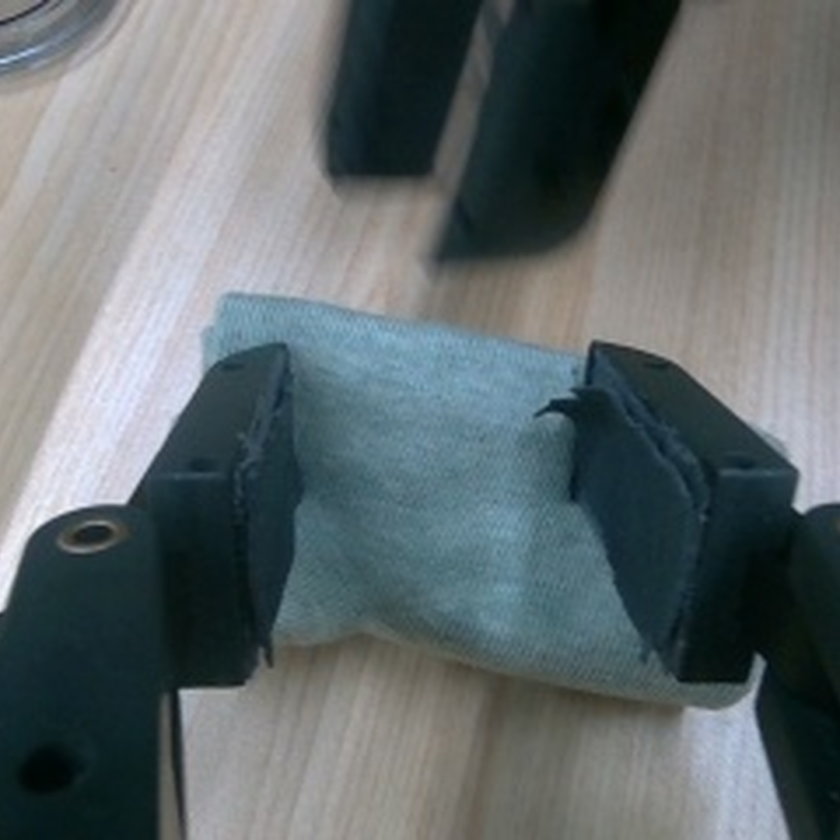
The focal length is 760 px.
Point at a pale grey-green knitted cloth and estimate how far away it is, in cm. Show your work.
Pixel: (449, 565)
Opposite edges: (453, 655), (503, 340)
Apparent size = sqrt((503 - 453)^2 + (655 - 340)^2) = 319 px
Real size: about 4.4 cm
Distance = focal length * real size / apparent size = 760 * 4.4 / 319 = 10.5 cm
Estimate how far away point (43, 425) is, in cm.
14.4
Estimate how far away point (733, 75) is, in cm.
15.7
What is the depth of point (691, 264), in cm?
14.0
